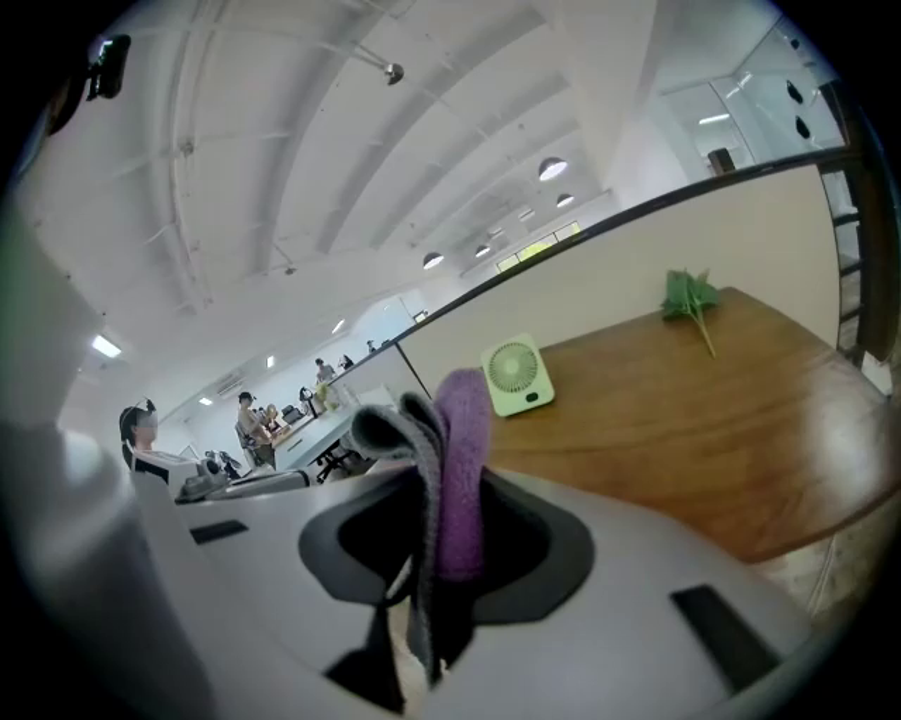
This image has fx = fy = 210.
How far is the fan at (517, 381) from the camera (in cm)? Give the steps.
Real size ≈ 15.7 cm
Opposite edges: (504, 342), (527, 408)
Apparent size = √((527 - 504)² + (408 - 342)²) = 70 px
Distance from the camera = focal length · real size / apparent size = 210 · 15.7 / 70 = 47.1 cm
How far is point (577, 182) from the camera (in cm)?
368.2
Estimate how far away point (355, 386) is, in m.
1.55
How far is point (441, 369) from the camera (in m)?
0.98
